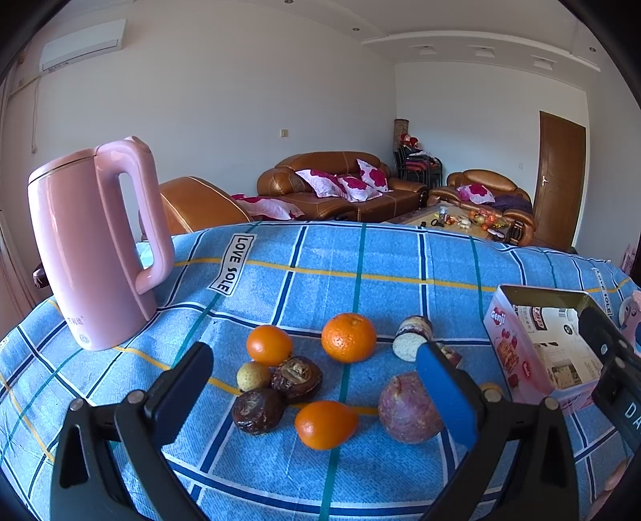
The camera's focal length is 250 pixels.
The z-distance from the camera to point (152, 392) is 6.3 cm.
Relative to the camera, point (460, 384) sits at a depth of 6.9 cm.
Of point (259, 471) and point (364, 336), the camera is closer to point (259, 471).
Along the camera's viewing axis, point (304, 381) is 16.5 cm out.
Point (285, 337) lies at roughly 19.8 cm from the camera.
